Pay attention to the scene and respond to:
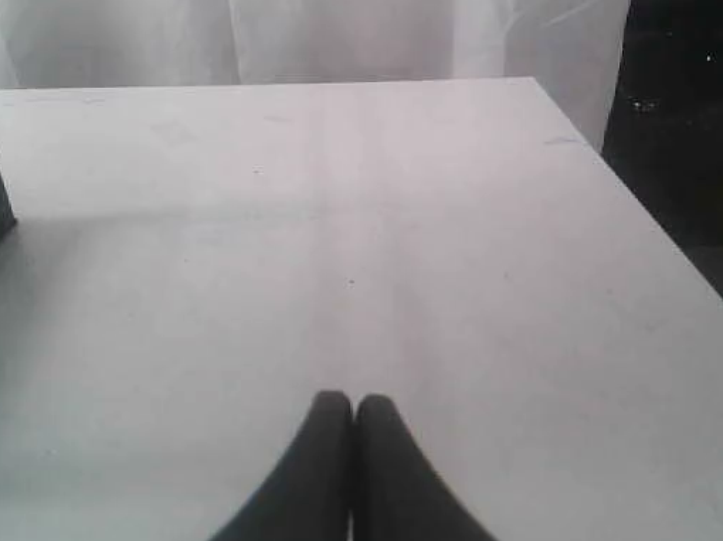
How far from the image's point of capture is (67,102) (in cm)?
70.0

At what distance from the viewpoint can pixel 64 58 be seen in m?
0.81

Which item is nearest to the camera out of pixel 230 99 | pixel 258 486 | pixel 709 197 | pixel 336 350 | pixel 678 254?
pixel 258 486

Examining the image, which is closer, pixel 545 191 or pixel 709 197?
pixel 545 191

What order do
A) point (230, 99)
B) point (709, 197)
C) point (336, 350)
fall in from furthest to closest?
1. point (709, 197)
2. point (230, 99)
3. point (336, 350)

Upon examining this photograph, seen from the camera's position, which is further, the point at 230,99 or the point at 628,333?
the point at 230,99

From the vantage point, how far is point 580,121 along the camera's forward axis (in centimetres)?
94.0

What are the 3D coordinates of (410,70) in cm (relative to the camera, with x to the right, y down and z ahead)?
(6.1, -24.9, 86.7)

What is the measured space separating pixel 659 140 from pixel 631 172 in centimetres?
20.2

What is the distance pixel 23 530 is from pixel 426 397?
19.3 cm

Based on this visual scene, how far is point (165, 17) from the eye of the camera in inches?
31.50

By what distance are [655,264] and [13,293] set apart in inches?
16.23

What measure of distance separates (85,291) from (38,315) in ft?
0.10

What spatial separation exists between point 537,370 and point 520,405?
0.03 meters

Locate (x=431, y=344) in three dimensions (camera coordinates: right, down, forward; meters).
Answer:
(0.040, 0.042, 0.398)

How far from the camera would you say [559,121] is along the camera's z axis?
2.201 feet

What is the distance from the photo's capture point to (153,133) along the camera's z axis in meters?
0.64

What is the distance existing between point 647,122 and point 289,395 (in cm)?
227.7

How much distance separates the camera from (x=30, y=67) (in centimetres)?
81.2

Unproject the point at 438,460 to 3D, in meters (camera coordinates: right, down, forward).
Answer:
(0.036, 0.089, 0.329)

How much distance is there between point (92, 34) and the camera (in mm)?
803

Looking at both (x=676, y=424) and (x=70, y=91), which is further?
(x=70, y=91)

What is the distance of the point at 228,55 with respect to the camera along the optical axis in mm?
830
